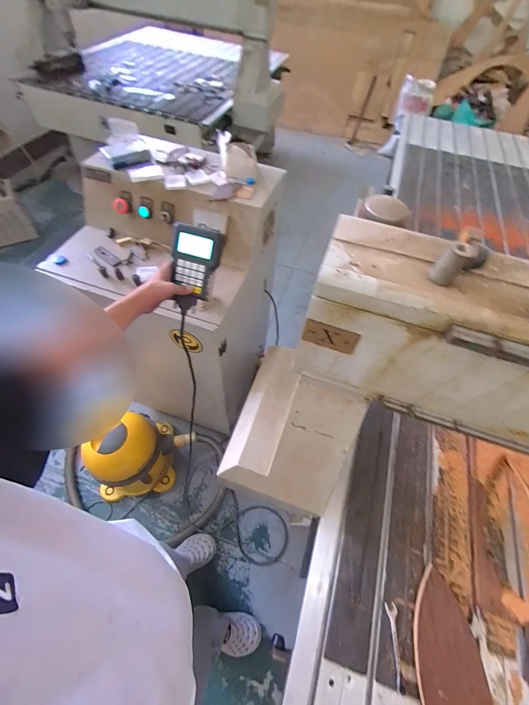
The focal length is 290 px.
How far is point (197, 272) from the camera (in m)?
0.63
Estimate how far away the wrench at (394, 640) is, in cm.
56.7
